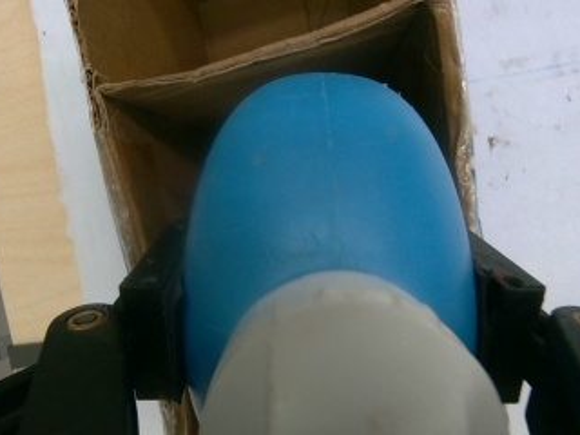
The depth of the brown inner walls located at x=153, y=144 is 139mm.
The estimated depth of the blue bottle located at x=334, y=198 from the camera is 72mm.
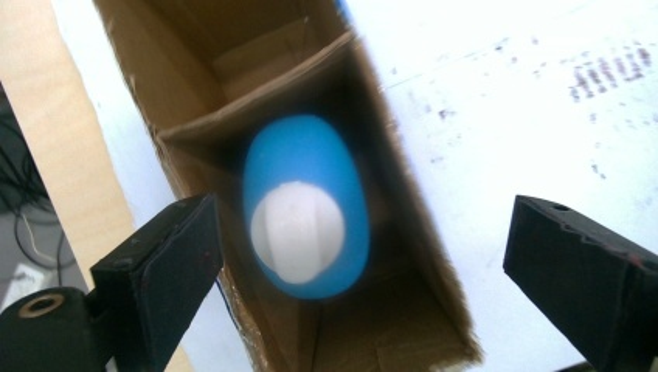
The depth of the box located at x=193, y=93 is 220mm.
The estimated depth of the cardboard divider located at x=256, y=93 from the camera is 145mm.
